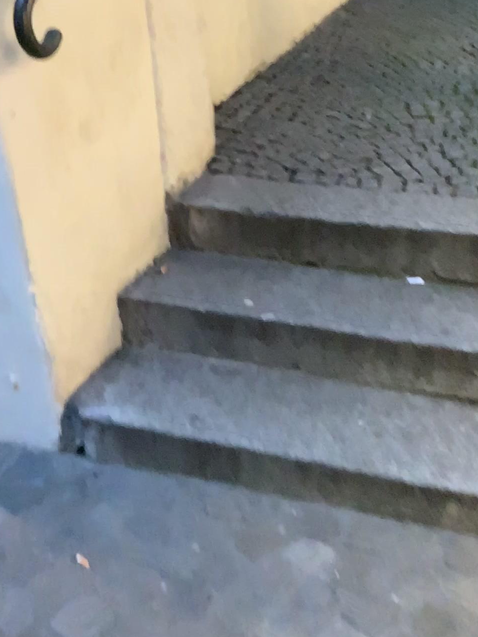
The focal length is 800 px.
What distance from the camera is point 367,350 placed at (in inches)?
74.7

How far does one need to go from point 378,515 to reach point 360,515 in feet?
0.13

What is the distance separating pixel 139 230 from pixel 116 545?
836 mm

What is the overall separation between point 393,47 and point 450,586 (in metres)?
2.74

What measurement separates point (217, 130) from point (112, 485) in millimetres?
1365

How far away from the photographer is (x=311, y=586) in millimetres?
1542

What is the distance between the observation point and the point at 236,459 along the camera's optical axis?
1.79 metres

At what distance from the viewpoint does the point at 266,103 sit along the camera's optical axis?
9.46 ft

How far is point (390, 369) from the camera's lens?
6.14ft

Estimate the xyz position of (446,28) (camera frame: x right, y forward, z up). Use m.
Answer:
(1.05, 3.96, 1.47)

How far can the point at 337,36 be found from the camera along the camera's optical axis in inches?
149

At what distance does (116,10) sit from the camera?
1900 mm

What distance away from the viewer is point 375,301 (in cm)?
197

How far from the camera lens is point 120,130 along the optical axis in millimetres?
1996

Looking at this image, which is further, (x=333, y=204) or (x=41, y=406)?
(x=333, y=204)

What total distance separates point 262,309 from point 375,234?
1.19 ft

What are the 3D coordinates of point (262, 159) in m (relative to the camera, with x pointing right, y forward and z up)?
(0.07, 2.46, 0.49)

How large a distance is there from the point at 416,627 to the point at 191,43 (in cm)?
161

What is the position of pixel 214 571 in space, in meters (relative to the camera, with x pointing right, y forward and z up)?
(-0.05, 1.59, -0.49)
